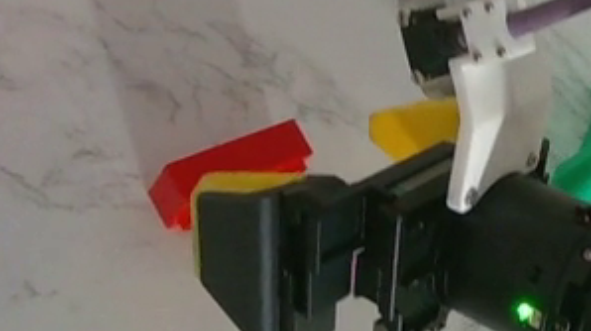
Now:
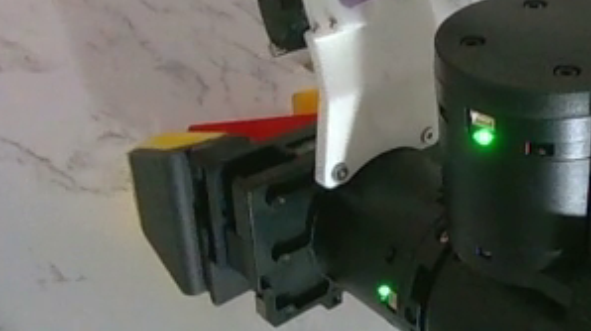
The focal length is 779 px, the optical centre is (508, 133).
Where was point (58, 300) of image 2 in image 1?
[31, 315]
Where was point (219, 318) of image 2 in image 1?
out of view
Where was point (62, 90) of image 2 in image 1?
[36, 108]
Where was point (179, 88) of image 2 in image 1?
[152, 106]
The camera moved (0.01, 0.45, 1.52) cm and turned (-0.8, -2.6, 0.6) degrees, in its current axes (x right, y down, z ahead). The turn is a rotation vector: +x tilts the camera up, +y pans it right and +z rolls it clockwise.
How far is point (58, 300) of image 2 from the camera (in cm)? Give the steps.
In image 1: (31, 315)
Lens distortion: too large to triangulate
Depth by eye ≈ 28.4 cm
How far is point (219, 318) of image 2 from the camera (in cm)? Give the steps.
In image 1: out of view, so can't triangulate
Depth by eye ≈ 31.2 cm
